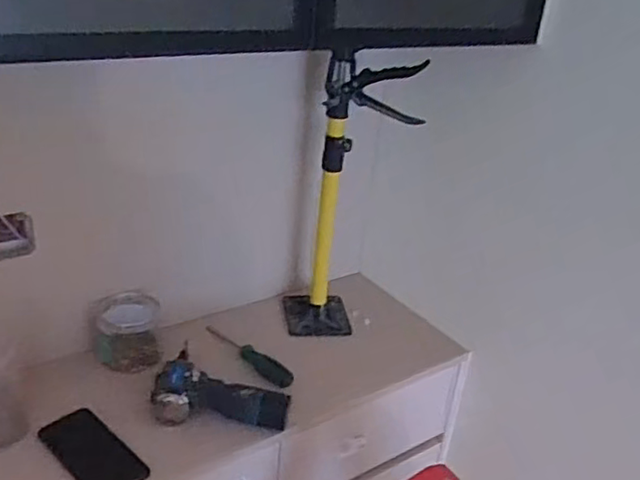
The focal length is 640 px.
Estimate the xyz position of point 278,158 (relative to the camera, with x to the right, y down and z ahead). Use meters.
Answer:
(-0.082, -0.161, 1.271)

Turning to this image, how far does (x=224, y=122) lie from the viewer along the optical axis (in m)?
1.208

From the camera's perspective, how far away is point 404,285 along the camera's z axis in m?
1.330

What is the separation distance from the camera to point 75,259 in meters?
1.093

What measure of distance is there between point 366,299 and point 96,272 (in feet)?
1.774

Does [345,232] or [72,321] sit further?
[345,232]

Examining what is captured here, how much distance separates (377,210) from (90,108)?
0.611 meters

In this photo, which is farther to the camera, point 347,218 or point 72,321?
point 347,218

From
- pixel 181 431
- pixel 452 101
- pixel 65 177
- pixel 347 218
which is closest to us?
pixel 181 431

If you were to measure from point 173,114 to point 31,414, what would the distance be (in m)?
0.553

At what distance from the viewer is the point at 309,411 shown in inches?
45.51

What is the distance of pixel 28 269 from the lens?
103.0 centimetres

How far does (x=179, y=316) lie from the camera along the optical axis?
1224mm

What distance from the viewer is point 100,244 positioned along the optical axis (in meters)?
1.126

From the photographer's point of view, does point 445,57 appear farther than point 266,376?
Yes

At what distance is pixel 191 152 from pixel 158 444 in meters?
0.529

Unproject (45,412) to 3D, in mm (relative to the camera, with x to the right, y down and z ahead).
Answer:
(-403, 253, 946)

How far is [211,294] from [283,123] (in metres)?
0.362

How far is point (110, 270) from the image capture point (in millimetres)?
1141

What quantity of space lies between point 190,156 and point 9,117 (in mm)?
321

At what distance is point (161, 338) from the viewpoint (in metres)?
1.148

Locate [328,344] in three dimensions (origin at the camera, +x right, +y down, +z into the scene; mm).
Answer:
(16, 197, 1218)

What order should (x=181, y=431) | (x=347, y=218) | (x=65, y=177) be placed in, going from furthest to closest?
(x=347, y=218)
(x=65, y=177)
(x=181, y=431)
